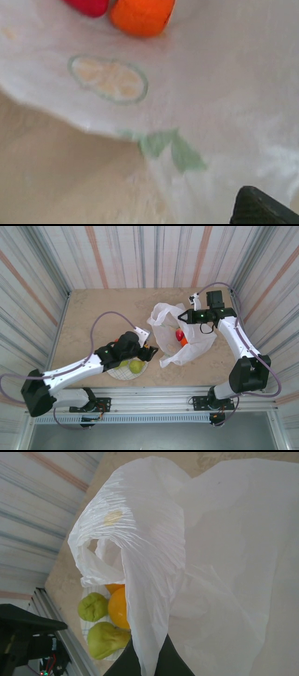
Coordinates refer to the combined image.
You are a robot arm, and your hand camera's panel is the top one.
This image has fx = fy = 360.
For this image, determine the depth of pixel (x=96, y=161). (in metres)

0.290 m.

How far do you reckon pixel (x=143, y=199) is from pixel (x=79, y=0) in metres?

0.181 m.

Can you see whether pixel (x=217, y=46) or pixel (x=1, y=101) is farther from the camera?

Pixel (x=217, y=46).

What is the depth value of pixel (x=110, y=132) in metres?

0.224 m.

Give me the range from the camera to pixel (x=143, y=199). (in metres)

0.293 m.

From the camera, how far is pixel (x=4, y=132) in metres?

0.270 m.

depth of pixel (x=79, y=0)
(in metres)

0.319 m.

